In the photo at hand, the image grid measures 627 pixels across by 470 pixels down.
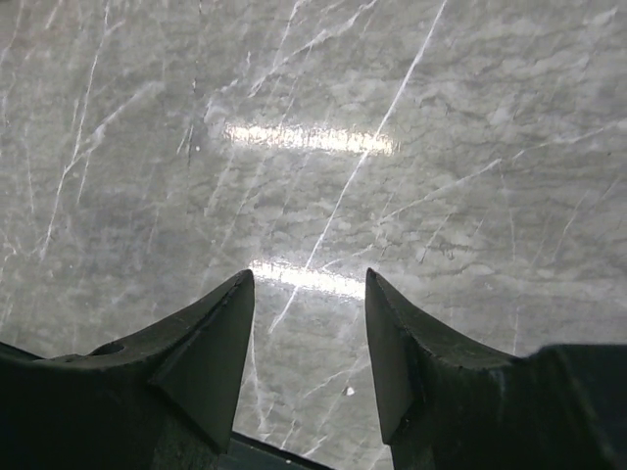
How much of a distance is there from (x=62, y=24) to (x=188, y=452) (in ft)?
1.531

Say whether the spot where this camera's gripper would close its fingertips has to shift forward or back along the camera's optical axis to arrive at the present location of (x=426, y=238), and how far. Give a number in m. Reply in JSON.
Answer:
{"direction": "forward", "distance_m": 0.130}

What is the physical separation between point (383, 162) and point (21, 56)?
41.7 centimetres

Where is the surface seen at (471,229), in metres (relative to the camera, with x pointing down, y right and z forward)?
(-0.002, 0.105, 0.268)

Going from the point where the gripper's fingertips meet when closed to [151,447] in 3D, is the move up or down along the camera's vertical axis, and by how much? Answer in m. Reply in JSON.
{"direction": "down", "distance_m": 0.020}

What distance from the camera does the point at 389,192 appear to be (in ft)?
0.939

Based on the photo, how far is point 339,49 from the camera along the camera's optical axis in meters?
0.290

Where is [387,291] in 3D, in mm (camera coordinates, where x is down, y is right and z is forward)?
(18, 20, 120)

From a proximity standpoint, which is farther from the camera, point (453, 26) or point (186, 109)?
point (186, 109)

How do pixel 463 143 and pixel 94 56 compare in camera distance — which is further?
pixel 94 56

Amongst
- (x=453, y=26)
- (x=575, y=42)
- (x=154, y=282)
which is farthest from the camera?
(x=154, y=282)

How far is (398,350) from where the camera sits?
0.082 metres

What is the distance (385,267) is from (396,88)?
5.19 inches

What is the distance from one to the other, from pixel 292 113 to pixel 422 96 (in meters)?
0.101

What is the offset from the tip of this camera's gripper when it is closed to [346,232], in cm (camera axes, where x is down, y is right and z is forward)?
(-1.9, 2.5, 15.1)

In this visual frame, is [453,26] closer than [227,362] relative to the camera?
No

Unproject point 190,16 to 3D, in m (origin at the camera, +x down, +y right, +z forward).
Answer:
(-0.190, -0.115, 0.334)

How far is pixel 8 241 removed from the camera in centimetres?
44.9

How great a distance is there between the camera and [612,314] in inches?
9.55

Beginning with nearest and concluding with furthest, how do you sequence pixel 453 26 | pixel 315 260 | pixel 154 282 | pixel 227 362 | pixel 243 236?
pixel 227 362
pixel 453 26
pixel 315 260
pixel 243 236
pixel 154 282

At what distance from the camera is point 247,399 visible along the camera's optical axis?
0.348 m

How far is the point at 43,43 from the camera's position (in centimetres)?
40.0

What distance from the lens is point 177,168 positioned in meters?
0.353

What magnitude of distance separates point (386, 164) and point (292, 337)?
0.162 m

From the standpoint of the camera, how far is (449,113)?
26.7cm

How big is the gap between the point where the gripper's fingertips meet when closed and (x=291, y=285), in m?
0.175

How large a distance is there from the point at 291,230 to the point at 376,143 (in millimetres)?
97
